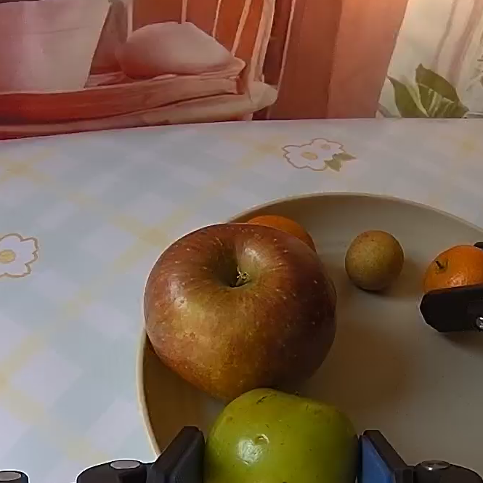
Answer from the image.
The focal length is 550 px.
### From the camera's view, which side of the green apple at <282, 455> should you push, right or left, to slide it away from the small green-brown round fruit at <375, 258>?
Right

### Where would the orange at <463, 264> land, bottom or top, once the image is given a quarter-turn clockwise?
Bottom

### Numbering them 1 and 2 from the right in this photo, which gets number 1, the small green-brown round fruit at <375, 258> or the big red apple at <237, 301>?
The small green-brown round fruit

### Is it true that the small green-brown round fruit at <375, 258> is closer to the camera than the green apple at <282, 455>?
No

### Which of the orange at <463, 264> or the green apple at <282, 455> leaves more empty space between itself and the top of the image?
The green apple

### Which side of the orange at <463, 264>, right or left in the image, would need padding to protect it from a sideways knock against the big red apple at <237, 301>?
Left

